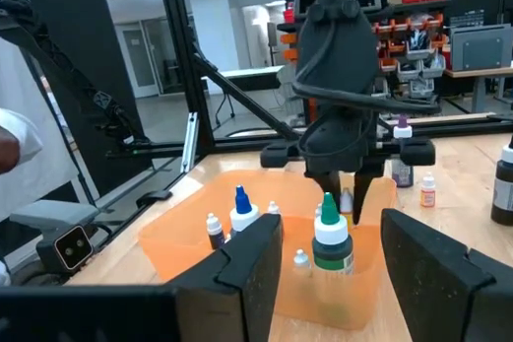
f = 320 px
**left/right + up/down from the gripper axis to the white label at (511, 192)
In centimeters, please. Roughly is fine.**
Move 24 cm right and 11 cm down.

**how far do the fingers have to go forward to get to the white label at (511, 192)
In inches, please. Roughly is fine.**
Still 10 in.

